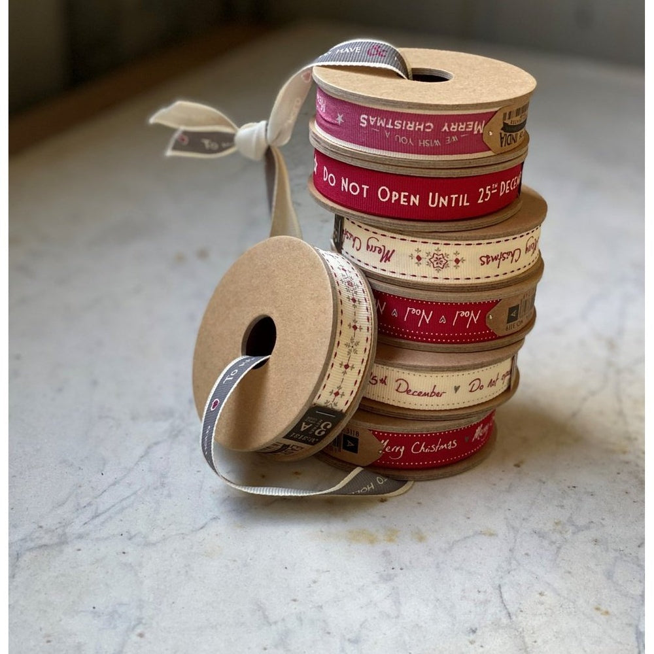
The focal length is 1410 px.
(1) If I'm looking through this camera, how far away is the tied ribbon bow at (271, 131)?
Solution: Roughly 47.7 centimeters.
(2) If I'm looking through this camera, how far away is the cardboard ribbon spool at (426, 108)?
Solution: Roughly 40.8 centimeters.
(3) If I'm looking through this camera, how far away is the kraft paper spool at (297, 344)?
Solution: Roughly 43.5 centimeters.
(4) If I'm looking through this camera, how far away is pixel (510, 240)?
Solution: Roughly 43.1 centimeters.
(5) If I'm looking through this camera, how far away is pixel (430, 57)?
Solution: Roughly 45.5 centimeters.
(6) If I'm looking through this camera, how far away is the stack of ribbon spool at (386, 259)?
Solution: Roughly 43.5 centimeters.
